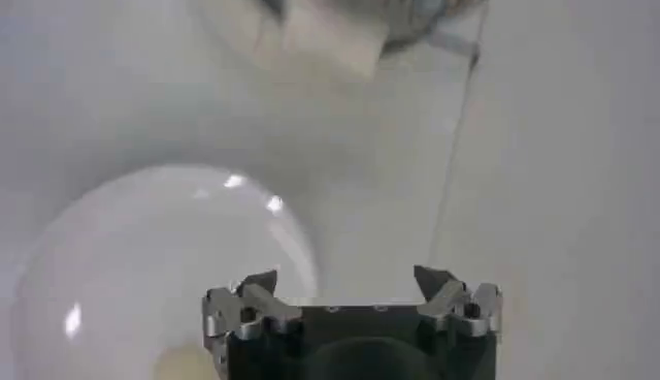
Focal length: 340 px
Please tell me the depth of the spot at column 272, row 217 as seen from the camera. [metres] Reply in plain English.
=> Its depth is about 0.418 m.
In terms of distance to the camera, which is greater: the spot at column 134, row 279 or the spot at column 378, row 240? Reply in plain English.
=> It would be the spot at column 378, row 240.
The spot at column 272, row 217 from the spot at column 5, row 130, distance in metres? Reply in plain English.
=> My estimate is 0.275 m.
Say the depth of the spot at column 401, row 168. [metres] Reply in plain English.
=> 0.526 m or so.
